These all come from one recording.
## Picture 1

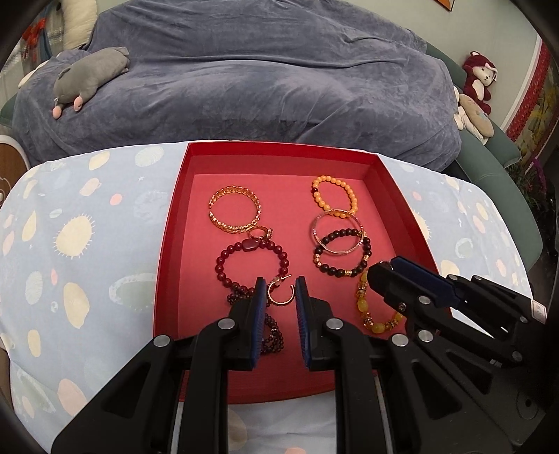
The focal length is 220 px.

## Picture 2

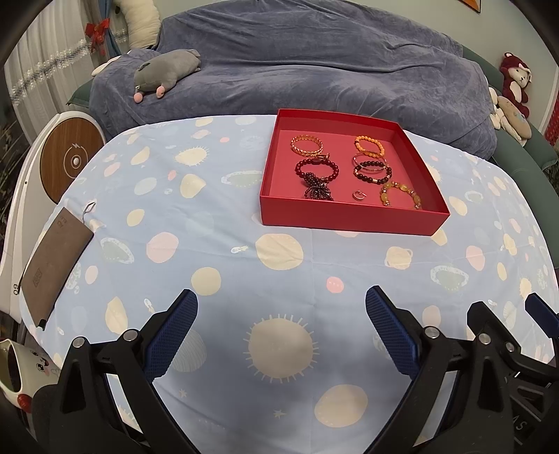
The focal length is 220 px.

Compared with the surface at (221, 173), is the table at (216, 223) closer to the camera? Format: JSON {"answer": true}
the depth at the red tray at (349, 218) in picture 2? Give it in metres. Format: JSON {"answer_m": 0.236}
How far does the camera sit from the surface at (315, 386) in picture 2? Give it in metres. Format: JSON {"answer_m": 0.156}
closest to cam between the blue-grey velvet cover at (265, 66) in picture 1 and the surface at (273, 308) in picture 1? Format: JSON {"answer": "surface at (273, 308) in picture 1"}
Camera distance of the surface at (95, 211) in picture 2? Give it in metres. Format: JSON {"answer_m": 0.282}
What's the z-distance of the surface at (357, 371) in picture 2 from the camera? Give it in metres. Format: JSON {"answer_m": 0.163}
